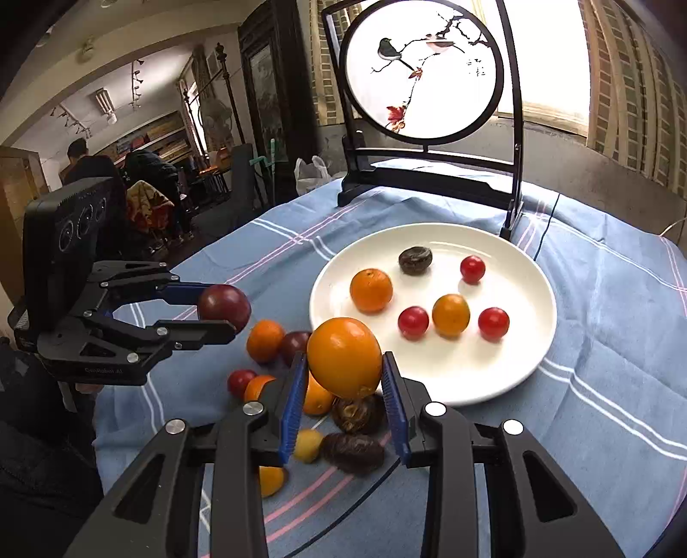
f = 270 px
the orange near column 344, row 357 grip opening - 1.3 in
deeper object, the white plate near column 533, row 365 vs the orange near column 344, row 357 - the white plate
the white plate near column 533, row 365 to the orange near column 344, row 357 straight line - 6.2 in
